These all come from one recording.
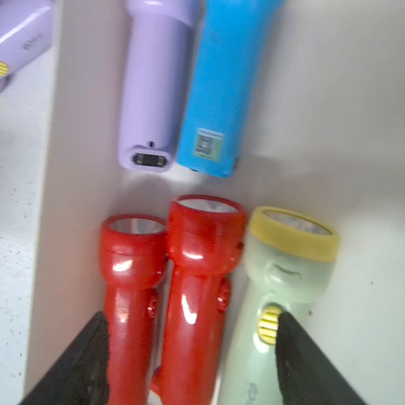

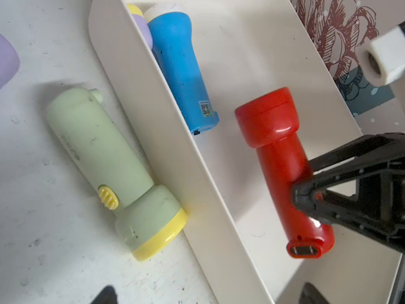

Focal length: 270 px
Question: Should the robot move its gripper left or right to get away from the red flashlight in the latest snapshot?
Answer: left

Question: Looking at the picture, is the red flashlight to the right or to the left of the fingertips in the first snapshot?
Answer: left

